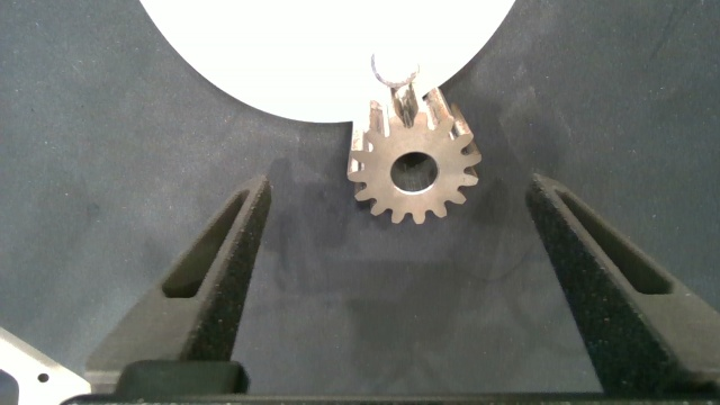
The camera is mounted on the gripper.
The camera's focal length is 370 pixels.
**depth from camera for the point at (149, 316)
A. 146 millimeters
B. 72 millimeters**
B

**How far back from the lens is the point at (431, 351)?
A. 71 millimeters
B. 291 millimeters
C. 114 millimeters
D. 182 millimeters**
D

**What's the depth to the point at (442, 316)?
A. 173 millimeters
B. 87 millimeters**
A

